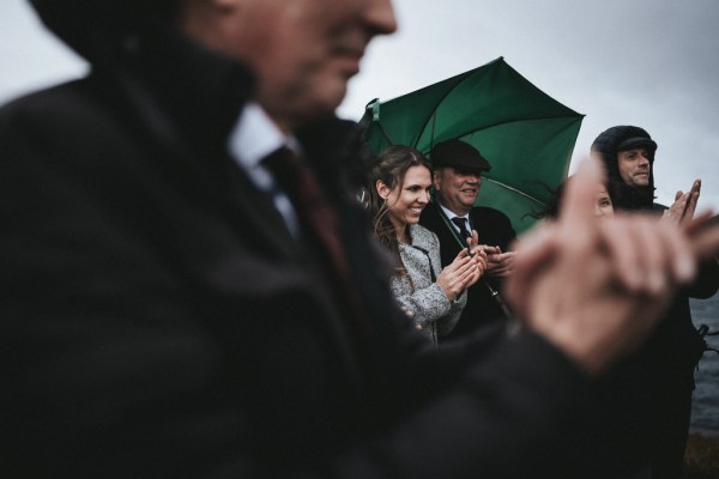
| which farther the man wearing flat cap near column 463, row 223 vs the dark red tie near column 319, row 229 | man wearing flat cap |
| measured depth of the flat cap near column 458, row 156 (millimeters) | 3156 |
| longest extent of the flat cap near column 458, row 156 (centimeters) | 26.7 |
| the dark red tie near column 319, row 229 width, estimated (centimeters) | 6.6 |
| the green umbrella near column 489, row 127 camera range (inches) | 135.0 |
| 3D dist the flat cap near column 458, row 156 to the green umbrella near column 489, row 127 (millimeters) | 366 |
